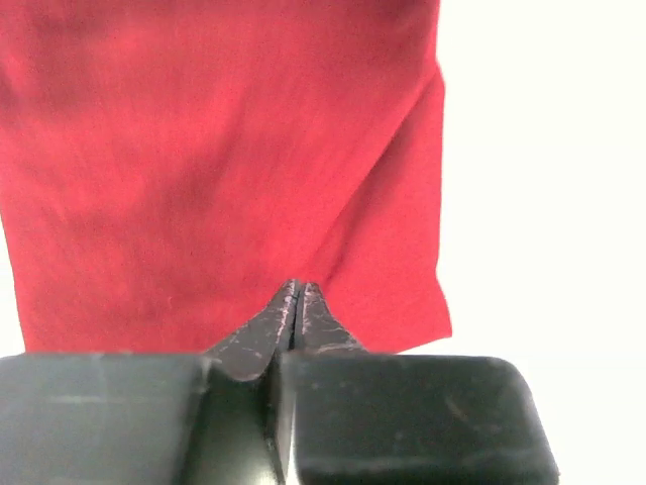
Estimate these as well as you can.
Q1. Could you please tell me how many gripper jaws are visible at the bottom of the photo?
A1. Two jaws

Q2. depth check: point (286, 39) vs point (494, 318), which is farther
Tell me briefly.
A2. My answer is point (494, 318).

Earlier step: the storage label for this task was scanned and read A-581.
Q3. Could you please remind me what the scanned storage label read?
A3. A-581

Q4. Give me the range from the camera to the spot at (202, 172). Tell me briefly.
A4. Its depth is about 7.2 inches.

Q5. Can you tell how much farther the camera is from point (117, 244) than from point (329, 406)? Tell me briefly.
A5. 6.4 inches behind.

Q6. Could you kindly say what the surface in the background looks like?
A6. It is a plain, bright white surface.

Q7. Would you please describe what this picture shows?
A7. A dark two-jawed gripper is positioned over a piece of red fabric with a few soft folds, seen against a plain white background.

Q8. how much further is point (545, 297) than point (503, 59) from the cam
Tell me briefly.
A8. 1.8 inches farther.

